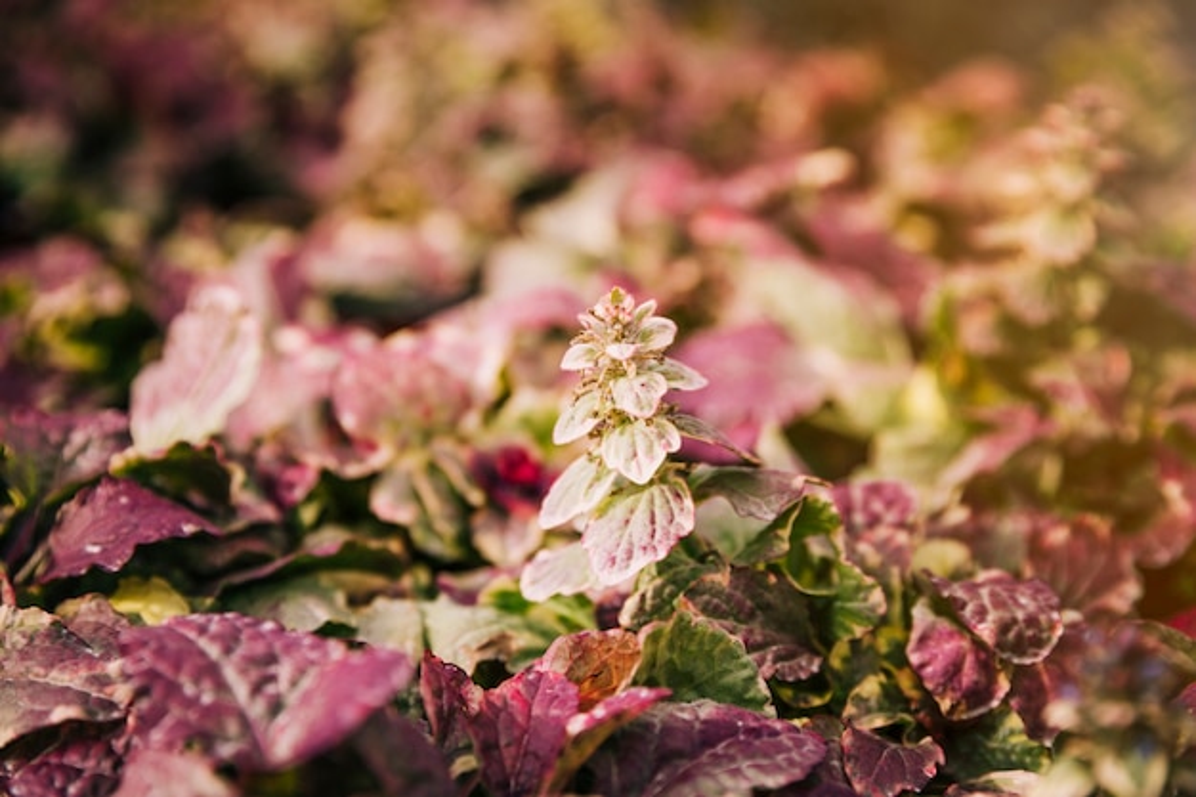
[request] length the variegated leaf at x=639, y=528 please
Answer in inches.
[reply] approx. 1.0 in
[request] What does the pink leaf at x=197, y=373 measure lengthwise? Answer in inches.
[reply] approx. 1.8 in
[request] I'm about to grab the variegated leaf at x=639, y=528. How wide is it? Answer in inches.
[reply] approx. 0.6 in
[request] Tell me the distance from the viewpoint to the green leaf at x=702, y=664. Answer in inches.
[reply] approx. 13.3 in
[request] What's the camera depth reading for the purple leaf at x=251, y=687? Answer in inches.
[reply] approx. 11.6 in
